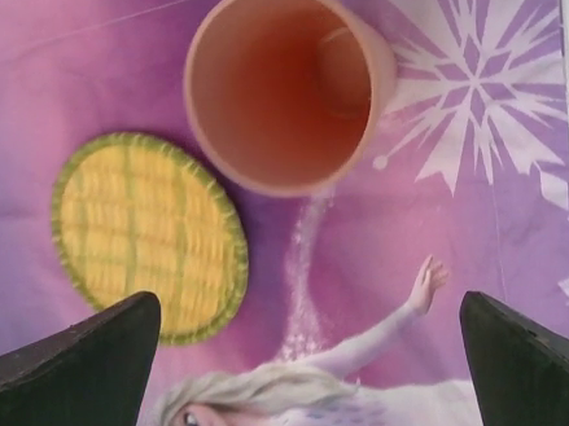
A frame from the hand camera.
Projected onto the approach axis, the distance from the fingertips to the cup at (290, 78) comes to 17.7 cm.
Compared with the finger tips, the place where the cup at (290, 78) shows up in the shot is higher.
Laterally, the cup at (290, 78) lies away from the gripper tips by 1.3 cm to the left.
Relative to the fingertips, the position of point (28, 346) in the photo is lower.
